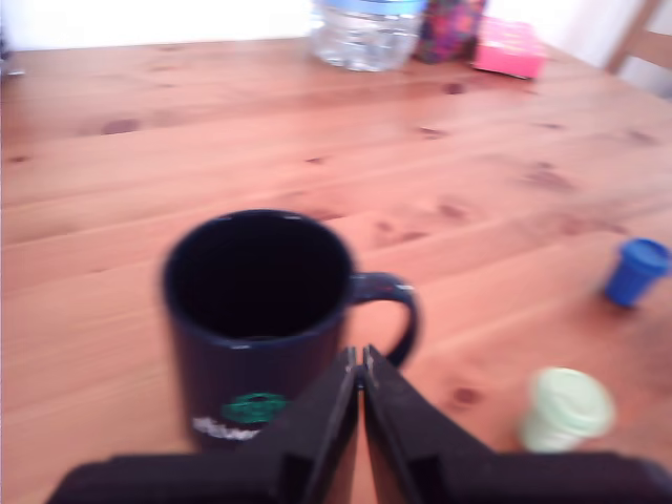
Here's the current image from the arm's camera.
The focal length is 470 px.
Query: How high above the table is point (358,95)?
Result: It's 0.0 in up.
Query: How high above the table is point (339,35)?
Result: Its height is 1.6 in.
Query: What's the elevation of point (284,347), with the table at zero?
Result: It's 3.7 in up.
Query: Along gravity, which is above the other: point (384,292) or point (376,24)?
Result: It's point (384,292).
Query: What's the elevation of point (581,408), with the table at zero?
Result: Its height is 1.7 in.
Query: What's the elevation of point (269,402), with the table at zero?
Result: Its height is 2.2 in.
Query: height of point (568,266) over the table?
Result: Its height is 0.0 in.
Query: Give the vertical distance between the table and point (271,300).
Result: Its height is 1.6 in.
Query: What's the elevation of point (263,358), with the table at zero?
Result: Its height is 3.6 in.
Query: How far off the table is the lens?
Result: It's 9.2 in up.
